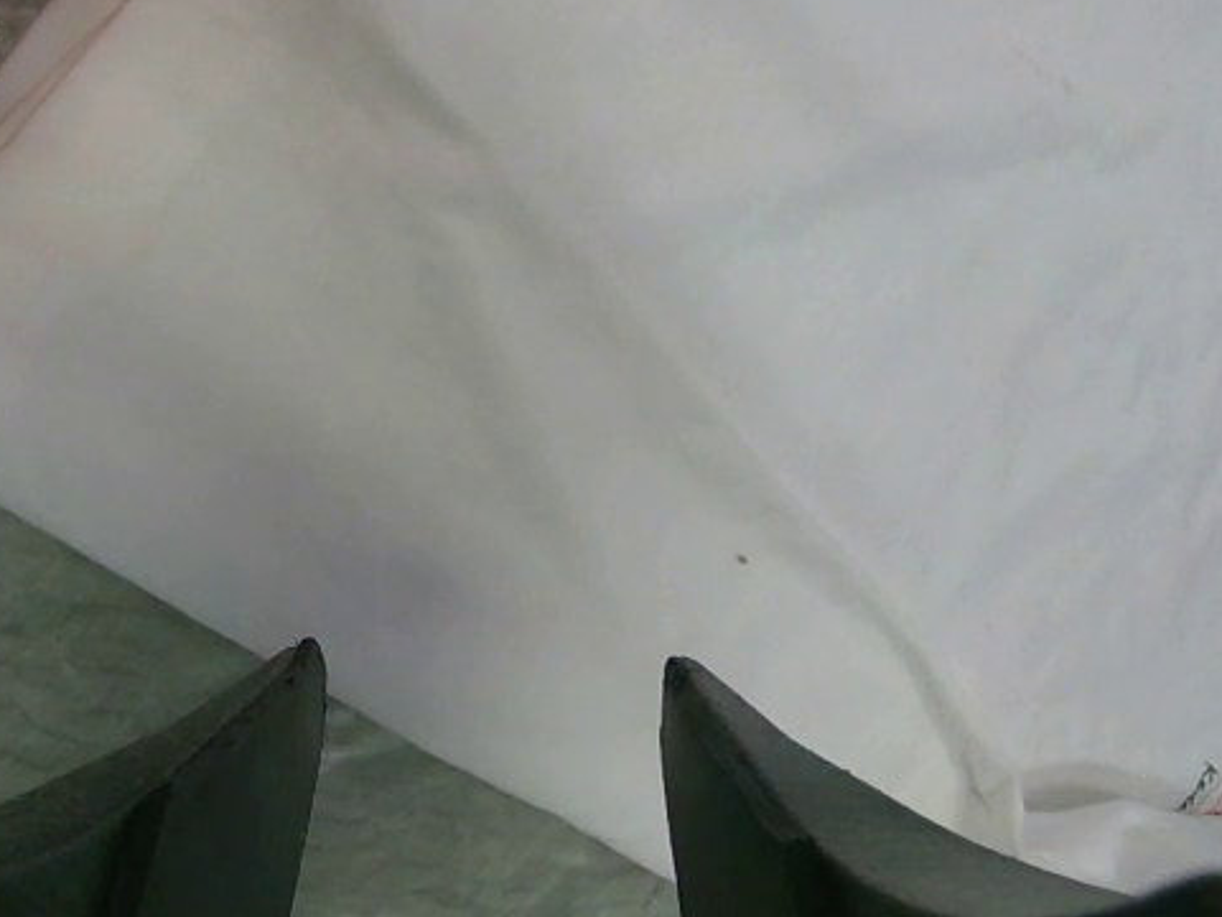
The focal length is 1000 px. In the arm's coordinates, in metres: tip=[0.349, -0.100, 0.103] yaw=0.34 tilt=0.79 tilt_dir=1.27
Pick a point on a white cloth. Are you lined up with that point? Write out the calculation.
White cloth: at (831, 319)
Spot straight below the gripper: (297, 539)
Offset right in the picture ≈ 0.156 m
Offset up in the picture ≈ 0.047 m
Picture right, in the arm's axes = (cos(yaw), sin(yaw)) = (cos(0.34), sin(0.34)) = (0.943, 0.333)
Picture up, in the arm's axes = (-sin(yaw), cos(yaw)) = (-0.333, 0.943)
Move = offset right · picture right + offset up · picture up = 0.156 · (0.943, 0.333) + 0.047 · (-0.333, 0.943) = (0.131, 0.096) m
Target = tip + move = (0.349, -0.100) + (0.131, 0.096) = (0.480, -0.004) m
Length of the move = √(0.131² + 0.096²) = 0.162 m
Lined up (within 0.02 m)? 0.162 ≥ 0.02, so no
